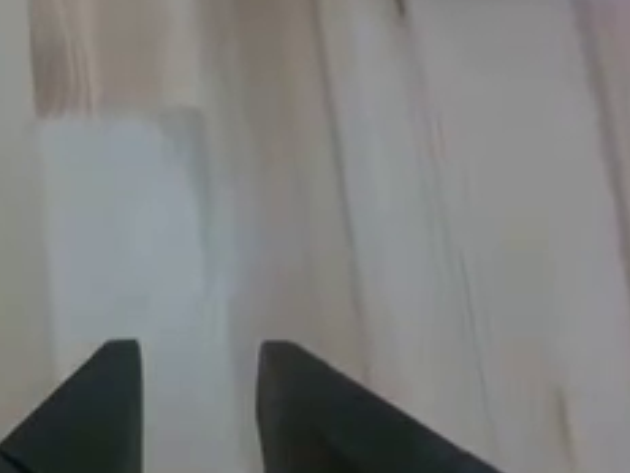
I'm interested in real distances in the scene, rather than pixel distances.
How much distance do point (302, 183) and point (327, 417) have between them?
15.2 cm

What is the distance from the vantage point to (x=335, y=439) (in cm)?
8.0

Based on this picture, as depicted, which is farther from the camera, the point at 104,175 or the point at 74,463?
the point at 104,175

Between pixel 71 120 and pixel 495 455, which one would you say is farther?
pixel 495 455

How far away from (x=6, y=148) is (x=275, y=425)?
13.9 centimetres

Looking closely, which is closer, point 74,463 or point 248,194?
point 74,463

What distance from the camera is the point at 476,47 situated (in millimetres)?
259

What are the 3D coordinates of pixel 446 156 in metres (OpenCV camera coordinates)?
(0.034, -0.022, 0.250)

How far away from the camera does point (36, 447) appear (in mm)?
72

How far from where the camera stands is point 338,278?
233 millimetres

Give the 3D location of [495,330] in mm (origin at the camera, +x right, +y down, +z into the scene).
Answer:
(45, 24, 246)

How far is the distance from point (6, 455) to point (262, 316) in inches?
6.09

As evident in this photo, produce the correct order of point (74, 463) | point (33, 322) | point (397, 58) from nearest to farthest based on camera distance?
point (74, 463), point (33, 322), point (397, 58)

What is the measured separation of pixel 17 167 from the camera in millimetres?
209

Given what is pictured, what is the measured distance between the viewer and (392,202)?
0.794 ft

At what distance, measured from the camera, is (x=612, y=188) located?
0.266 meters

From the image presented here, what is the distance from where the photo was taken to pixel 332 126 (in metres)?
0.240

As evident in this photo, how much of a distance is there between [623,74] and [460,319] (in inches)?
3.48

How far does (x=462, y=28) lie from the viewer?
0.258m

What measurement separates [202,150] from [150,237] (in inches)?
1.05

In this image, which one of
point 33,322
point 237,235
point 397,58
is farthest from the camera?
point 397,58

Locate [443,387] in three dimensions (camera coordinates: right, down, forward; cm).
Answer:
(3.1, 3.8, 23.8)
